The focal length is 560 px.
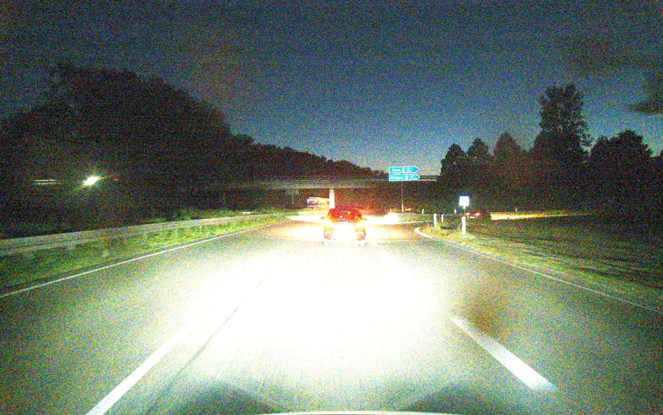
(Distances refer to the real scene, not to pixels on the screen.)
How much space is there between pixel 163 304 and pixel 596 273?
9.24 meters

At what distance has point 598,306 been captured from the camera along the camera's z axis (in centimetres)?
909

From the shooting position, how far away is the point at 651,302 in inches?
373

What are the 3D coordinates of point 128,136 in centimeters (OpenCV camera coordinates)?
(-2252, -699, 6012)

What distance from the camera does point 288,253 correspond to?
1800 centimetres

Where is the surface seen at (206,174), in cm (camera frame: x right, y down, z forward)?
(-1807, -389, 7706)

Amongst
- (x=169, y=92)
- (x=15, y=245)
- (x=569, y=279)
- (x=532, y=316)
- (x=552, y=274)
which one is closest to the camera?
(x=532, y=316)

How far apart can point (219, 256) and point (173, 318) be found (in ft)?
30.3

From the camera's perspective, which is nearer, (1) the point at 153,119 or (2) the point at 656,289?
(2) the point at 656,289

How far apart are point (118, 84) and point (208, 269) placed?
61679 millimetres

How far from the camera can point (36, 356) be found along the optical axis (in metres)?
5.60

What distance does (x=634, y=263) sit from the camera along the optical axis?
638 inches

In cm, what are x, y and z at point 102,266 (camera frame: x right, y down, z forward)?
(-567, 144, 1348)

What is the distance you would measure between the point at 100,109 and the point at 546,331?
66312 millimetres

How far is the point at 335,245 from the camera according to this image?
2224cm

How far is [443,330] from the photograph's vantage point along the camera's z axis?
7135mm

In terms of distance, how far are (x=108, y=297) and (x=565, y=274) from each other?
10.1 metres

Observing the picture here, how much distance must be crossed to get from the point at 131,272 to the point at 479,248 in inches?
521

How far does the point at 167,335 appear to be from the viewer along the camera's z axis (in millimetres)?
6557

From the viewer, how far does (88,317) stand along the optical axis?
7.50 m

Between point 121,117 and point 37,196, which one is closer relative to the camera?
point 37,196

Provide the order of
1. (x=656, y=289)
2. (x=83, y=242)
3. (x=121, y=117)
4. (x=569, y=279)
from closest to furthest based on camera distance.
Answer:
(x=656, y=289) < (x=569, y=279) < (x=83, y=242) < (x=121, y=117)

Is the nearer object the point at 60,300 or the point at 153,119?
the point at 60,300
